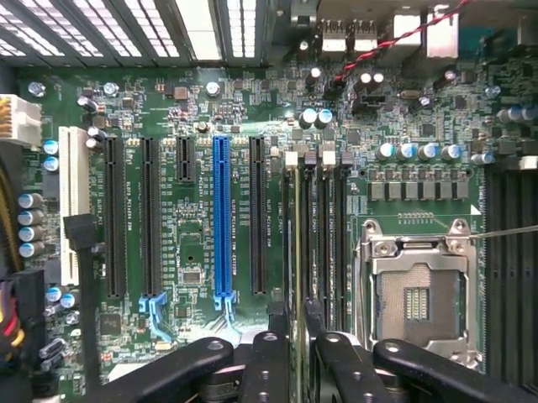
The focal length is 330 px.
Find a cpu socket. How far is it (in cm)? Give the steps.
Position in the image: (416, 293)
Edges: (355, 294), (475, 292)
Size in pixels = √((475 − 355)² + (294 − 292)²) = 120 px
Physical size ≈ 7.5 cm
Distance = focal length × physical size ÷ size in pixels = 330 × 7.5 ÷ 120 = 20.6 cm
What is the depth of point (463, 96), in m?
0.202
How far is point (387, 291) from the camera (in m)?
0.197
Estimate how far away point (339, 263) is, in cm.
19.6
